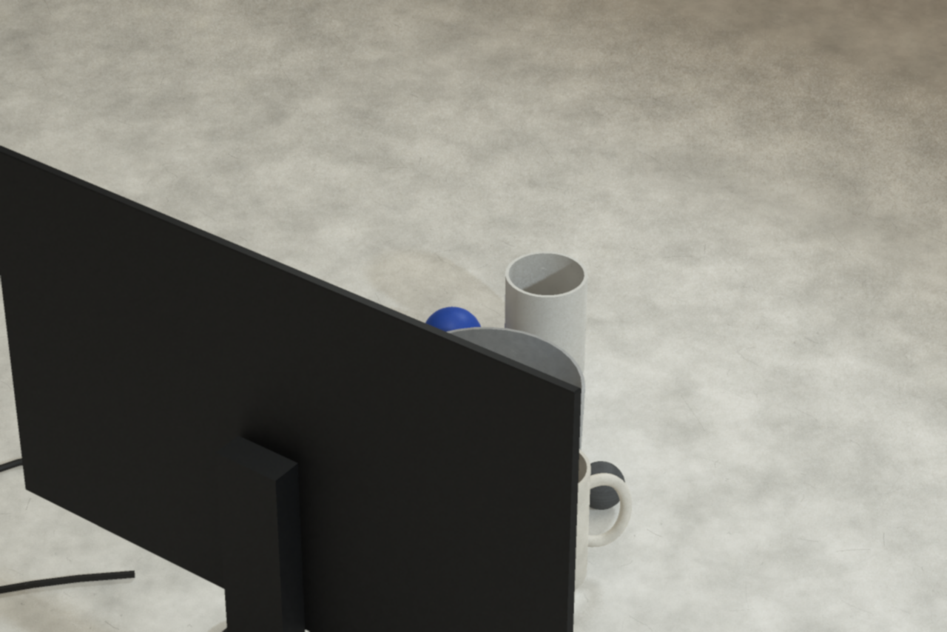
[INFO] the mug at (549, 300) depth from viewpoint (m): 2.36
[INFO] additional distance the spot at pixel (651, 587) beyond the spot at pixel (351, 356) (m): 0.41
[INFO] farther object (the spot at pixel (675, 420) | the spot at pixel (198, 489)): spot at pixel (675, 420)
[INFO] camera-to-spot at pixel (125, 572) distance (m): 2.20
[INFO] distance camera to the spot at pixel (9, 392) (m): 2.41
[INFO] the spot at pixel (610, 362) distance to camera (m): 2.46
